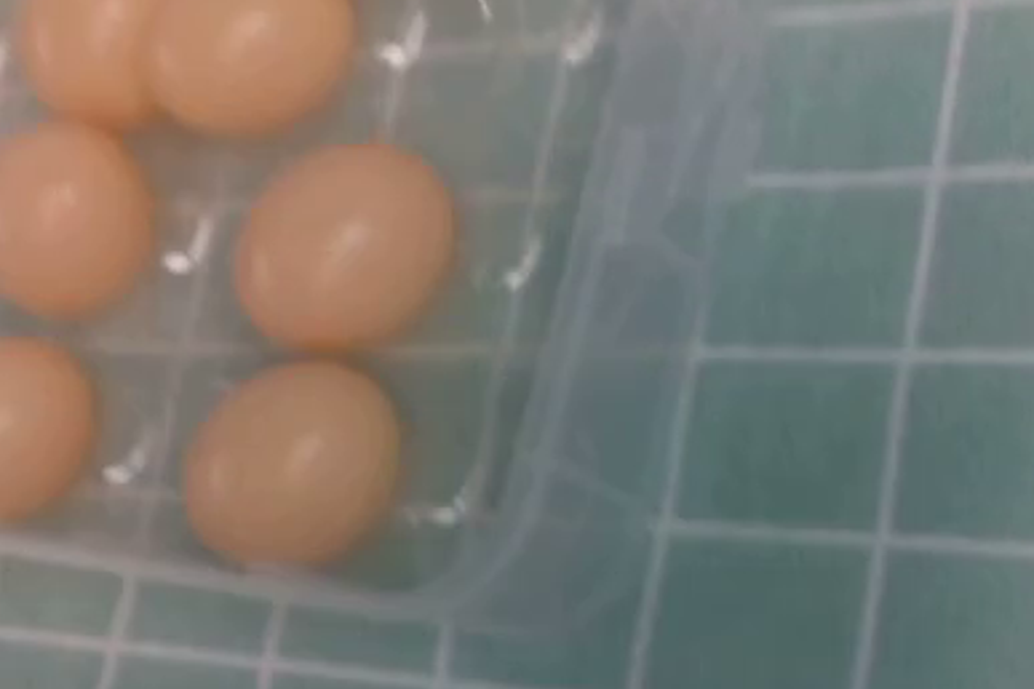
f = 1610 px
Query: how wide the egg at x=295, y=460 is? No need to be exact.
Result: About 5 cm
